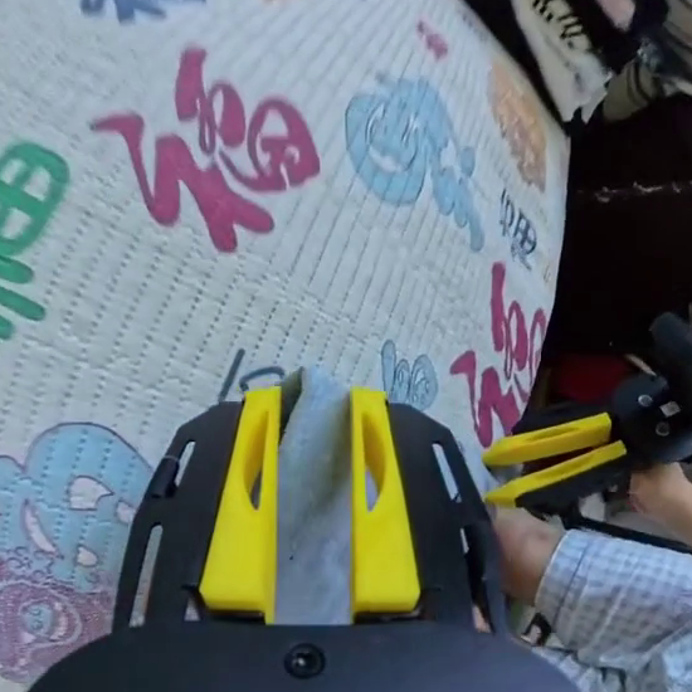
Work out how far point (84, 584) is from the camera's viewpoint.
Roughly 11.5 centimetres.
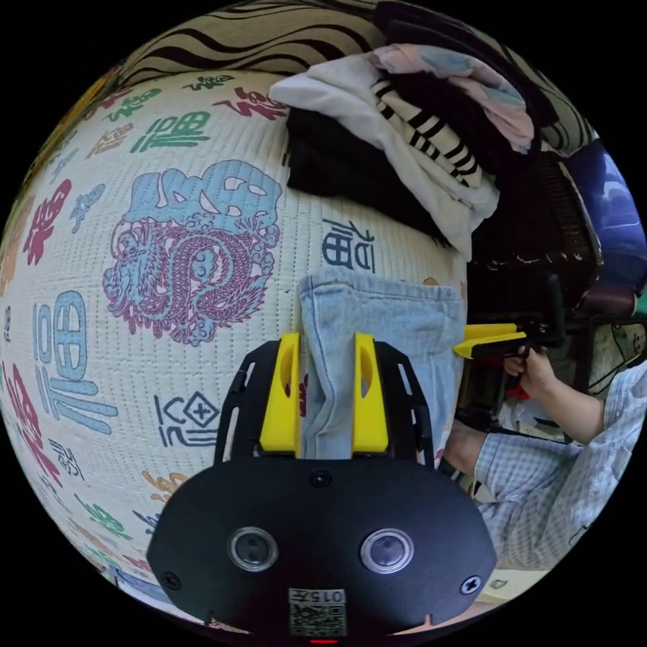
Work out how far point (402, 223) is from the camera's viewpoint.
Roughly 22.1 centimetres.
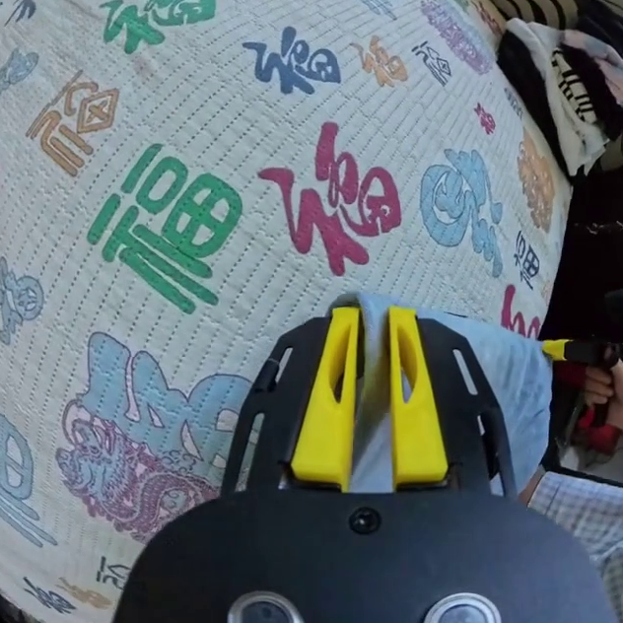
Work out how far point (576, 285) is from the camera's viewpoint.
Roughly 55.8 centimetres.
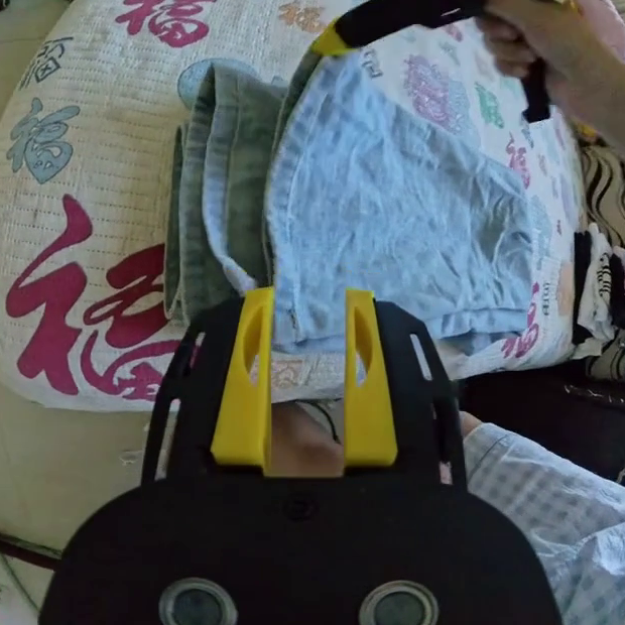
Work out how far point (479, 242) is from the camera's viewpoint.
Roughly 31.2 centimetres.
